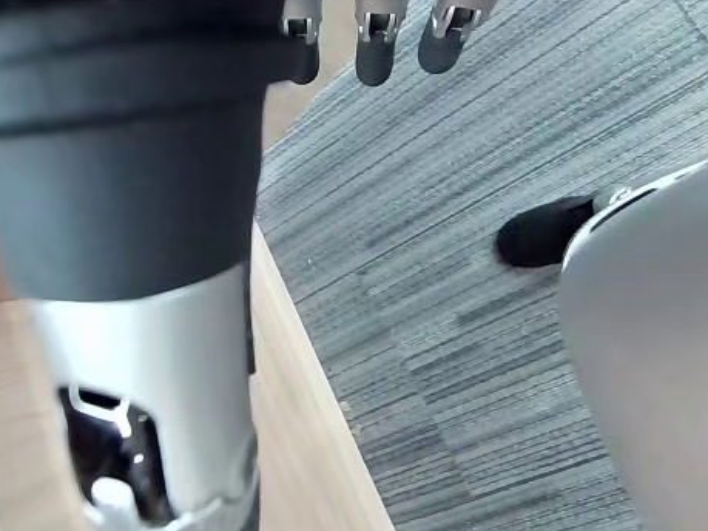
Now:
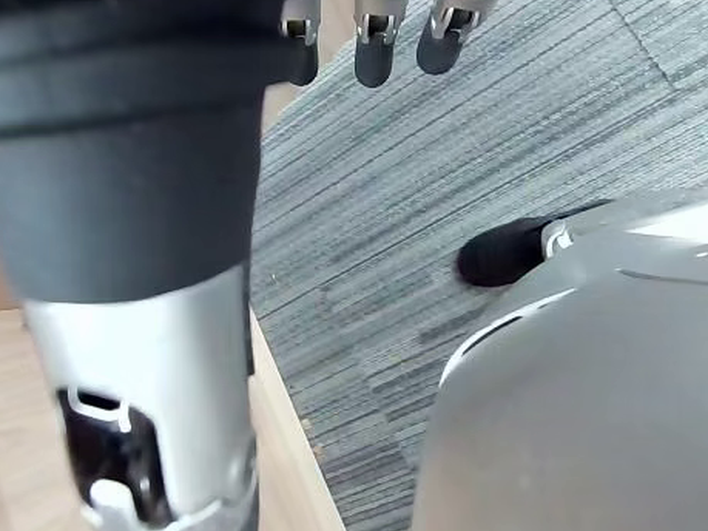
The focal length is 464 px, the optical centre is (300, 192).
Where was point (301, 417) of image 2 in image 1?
[339, 399]
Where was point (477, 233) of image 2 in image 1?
[516, 214]
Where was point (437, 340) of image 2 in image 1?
[476, 323]
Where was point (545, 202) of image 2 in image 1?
[588, 181]
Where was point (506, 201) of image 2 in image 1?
[547, 181]
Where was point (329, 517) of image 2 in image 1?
[369, 497]
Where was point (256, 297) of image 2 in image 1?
[293, 282]
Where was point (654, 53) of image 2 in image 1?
[702, 24]
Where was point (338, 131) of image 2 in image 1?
[372, 116]
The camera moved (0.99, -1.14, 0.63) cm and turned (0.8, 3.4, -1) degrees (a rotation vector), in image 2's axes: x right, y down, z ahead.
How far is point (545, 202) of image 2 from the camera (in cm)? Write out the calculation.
Match in image 1: (588, 181)
Lens distortion: small
Without the rotation = (588, 181) rotated by (-0.8, -3.4, 1) degrees = (551, 192)
Parallax in y = 192 - 202 = -10 px
Pixels from centre = 192 - 192 = 0 px
Depth = (focal length · move down - pixels from centre · move ahead) / parallax = (464 · (-1.14) - 0 · 0.63) / (-10) = (-528.96 - 0) / (-10) = -528.96 / (-10) = 52.9 cm
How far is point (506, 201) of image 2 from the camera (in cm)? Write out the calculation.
Match in image 1: (547, 181)
Lens distortion: small
Without the rotation = (547, 181) rotated by (-0.8, -3.4, 1) degrees = (513, 192)
Parallax in y = 192 - 201 = -9 px, too small to triangulate
Depth ≈ 55.0 cm
